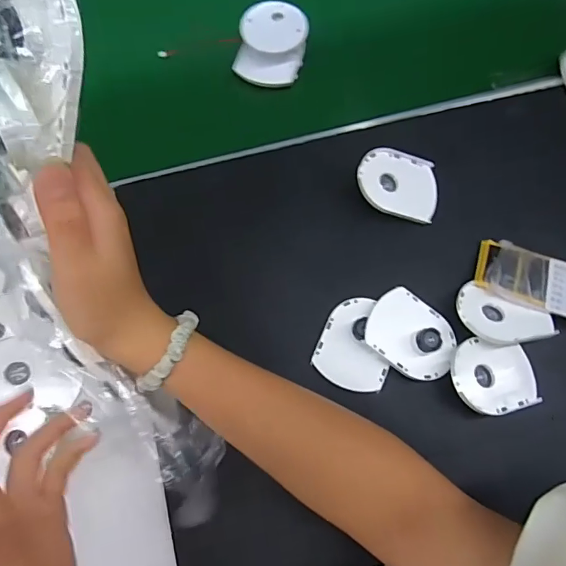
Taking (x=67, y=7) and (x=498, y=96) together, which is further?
(x=498, y=96)

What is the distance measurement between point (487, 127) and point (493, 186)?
5.8 cm

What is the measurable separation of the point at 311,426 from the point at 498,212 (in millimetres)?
322

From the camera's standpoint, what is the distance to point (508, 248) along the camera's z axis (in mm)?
398

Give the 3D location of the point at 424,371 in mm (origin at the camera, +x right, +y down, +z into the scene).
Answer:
(112, 71, 361)

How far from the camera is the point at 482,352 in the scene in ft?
1.180

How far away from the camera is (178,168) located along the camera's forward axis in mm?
454

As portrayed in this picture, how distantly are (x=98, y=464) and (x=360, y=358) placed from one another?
0.220m

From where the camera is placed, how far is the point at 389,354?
36.2 cm

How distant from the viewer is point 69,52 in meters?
0.185

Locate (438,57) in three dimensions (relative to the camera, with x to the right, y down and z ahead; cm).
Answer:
(22.2, -31.8, 67.6)

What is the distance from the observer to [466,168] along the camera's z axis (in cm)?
48.1

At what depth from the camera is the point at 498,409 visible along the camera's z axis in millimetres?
347

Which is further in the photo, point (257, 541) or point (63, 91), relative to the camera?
point (257, 541)

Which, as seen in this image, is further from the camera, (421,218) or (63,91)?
(421,218)

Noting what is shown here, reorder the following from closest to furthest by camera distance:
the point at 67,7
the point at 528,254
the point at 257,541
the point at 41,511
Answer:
the point at 67,7 → the point at 41,511 → the point at 528,254 → the point at 257,541

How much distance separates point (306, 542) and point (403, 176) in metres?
0.361

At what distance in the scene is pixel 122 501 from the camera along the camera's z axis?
351 millimetres

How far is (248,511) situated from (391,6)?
703 mm

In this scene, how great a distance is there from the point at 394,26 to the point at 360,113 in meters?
0.125

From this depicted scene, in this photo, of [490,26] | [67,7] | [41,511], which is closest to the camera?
[67,7]

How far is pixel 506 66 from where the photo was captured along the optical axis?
2.030ft

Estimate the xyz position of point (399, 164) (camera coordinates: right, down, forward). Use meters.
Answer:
(0.105, -0.105, 0.424)
